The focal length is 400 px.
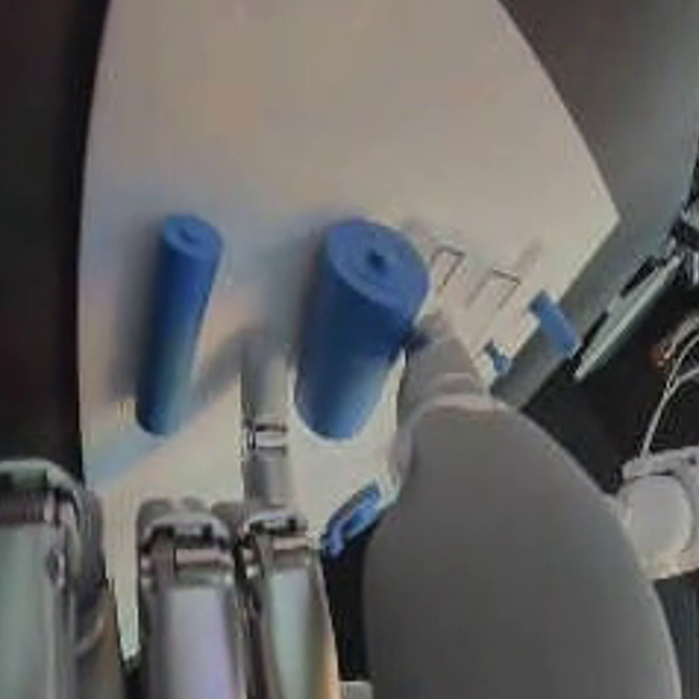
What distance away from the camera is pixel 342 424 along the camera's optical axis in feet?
0.45

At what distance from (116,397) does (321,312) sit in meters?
0.07

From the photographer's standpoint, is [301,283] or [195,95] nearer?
[195,95]

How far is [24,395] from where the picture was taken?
8.7 cm

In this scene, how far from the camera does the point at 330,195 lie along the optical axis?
0.11m

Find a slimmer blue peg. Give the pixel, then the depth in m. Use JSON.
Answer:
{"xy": [177, 318], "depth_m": 0.083}

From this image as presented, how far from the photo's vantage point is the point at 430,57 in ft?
0.33

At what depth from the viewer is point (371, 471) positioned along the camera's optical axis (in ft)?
1.07

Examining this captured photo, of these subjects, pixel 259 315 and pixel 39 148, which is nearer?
pixel 39 148

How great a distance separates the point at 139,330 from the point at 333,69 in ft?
0.24

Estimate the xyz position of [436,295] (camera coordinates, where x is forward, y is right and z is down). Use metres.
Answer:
(0.161, 0.035, -0.018)

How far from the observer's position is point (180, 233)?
80 millimetres

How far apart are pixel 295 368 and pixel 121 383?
0.07 m

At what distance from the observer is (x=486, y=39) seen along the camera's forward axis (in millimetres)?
106

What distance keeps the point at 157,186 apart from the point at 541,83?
0.446 feet

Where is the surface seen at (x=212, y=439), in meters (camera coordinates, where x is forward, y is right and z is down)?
(0.149, -0.054, 0.027)

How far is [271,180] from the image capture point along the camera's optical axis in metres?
0.10

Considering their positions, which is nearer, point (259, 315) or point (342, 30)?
point (342, 30)
